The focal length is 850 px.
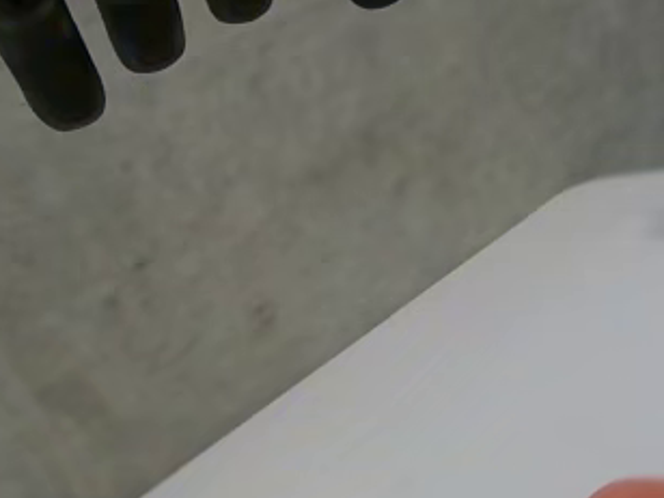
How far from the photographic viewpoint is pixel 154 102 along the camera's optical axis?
73.1 cm

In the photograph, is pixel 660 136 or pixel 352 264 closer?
pixel 352 264

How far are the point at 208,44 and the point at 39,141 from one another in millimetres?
172

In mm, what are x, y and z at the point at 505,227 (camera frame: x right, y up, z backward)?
(196, 24, -945)

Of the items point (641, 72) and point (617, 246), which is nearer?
point (617, 246)

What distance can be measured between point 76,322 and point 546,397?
37.4 cm

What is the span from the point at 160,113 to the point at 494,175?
1.271 ft

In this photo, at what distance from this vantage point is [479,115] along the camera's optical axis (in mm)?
933

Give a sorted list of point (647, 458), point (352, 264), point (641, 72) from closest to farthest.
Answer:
point (647, 458), point (352, 264), point (641, 72)

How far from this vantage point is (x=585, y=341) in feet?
1.954

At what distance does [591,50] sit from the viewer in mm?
1039

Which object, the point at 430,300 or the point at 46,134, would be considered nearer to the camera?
the point at 46,134

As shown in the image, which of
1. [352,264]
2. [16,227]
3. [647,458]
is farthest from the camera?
[352,264]

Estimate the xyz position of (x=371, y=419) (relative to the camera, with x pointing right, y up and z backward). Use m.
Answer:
(0.031, -0.130, -0.639)

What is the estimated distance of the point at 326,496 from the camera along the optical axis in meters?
0.553

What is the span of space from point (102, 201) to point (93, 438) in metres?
0.192

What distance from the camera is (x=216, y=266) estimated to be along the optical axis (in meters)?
0.754

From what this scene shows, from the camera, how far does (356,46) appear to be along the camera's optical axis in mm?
846

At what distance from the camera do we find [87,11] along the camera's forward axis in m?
0.701

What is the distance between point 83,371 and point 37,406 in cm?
4.3

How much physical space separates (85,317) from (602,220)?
1.607ft

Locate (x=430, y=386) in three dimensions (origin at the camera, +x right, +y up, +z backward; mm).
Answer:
(76, -107, -645)

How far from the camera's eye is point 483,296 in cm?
78.1
